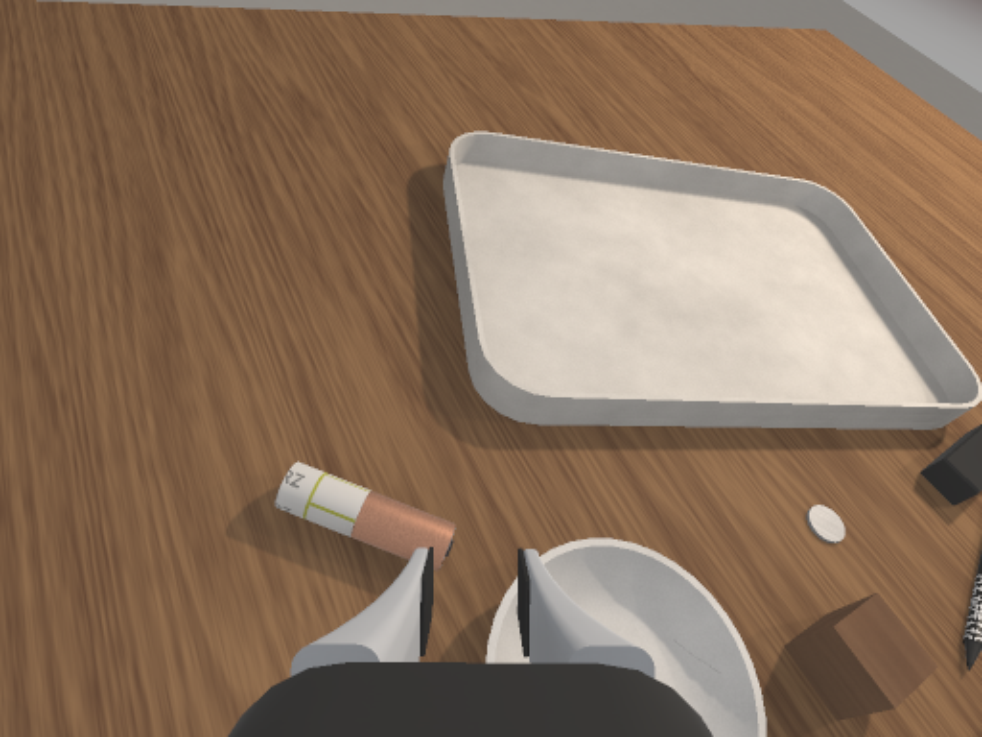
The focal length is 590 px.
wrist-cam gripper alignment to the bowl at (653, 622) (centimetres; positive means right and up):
(+6.8, -4.3)
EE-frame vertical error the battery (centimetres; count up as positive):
+0.3
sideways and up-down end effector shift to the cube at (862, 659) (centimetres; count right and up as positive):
(+13.9, -5.0)
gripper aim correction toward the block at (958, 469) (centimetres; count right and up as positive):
(+24.8, +0.2)
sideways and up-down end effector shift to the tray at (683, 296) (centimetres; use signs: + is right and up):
(+12.5, +9.7)
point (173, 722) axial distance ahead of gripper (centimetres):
2.4
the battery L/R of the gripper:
left
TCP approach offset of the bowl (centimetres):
7.1
